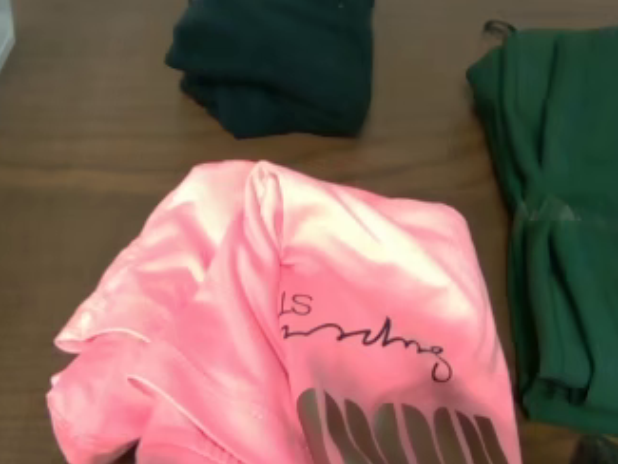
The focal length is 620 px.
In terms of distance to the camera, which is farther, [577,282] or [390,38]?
[390,38]

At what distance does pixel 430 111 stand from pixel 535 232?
0.450 feet

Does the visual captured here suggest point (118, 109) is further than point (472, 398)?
Yes

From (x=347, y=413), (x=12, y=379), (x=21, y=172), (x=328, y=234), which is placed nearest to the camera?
(x=347, y=413)

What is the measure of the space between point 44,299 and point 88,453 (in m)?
0.105

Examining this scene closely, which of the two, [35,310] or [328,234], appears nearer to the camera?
[328,234]

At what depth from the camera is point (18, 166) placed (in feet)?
1.024

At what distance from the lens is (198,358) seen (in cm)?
16.5

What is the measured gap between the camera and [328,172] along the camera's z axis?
0.332 m

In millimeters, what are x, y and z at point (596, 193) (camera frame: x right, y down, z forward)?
(133, -18, 300)

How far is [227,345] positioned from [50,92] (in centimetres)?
25.9

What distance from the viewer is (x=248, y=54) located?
13.23 inches

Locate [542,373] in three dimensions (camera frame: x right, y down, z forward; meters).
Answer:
(0.078, 0.048, 0.213)

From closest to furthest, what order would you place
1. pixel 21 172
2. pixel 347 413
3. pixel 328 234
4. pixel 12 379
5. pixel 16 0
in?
pixel 347 413 → pixel 328 234 → pixel 12 379 → pixel 21 172 → pixel 16 0

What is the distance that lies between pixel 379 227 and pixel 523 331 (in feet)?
0.330

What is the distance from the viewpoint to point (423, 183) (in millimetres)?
334

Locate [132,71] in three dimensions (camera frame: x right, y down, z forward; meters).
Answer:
(-0.111, -0.100, 0.381)

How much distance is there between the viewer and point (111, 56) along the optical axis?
15.38 inches

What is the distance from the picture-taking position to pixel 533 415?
0.240 metres

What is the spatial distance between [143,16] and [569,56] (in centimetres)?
27.4

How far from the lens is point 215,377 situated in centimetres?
16.3

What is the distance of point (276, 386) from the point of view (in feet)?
0.534

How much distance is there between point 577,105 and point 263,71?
0.160m
